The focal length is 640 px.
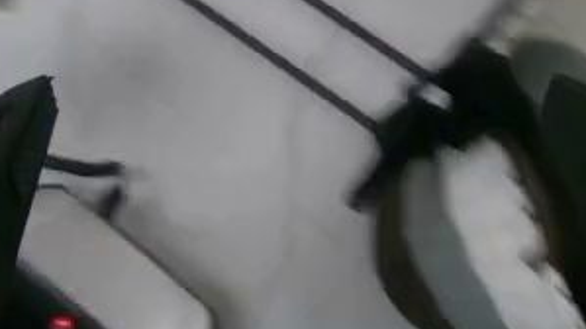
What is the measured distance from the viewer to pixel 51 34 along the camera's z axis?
1.076 m

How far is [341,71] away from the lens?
114.7 cm

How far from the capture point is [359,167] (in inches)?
43.23

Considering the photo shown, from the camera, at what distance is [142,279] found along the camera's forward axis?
0.740 meters

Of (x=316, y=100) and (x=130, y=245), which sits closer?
(x=130, y=245)

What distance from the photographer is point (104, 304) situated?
725 mm

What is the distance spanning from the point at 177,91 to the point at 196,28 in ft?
0.423

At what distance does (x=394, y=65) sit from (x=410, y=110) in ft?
1.671

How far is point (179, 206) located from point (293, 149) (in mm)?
215

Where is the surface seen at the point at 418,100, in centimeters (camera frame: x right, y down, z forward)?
(12.8, -6.7, 66.5)

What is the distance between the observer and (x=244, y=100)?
1100 mm

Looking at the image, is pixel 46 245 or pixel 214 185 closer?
pixel 46 245

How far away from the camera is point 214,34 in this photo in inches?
44.39

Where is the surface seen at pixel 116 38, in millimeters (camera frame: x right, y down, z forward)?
(-315, -225, 1096)

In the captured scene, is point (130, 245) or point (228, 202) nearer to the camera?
point (130, 245)

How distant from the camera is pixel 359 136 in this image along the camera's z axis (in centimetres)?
111.5

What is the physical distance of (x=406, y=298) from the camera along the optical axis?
3.222 ft

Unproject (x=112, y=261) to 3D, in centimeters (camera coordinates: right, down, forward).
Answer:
(-21.2, 11.3, 74.1)

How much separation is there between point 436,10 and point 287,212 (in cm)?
49.6

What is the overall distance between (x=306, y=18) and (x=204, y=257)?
475 millimetres

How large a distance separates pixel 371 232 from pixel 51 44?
2.083ft
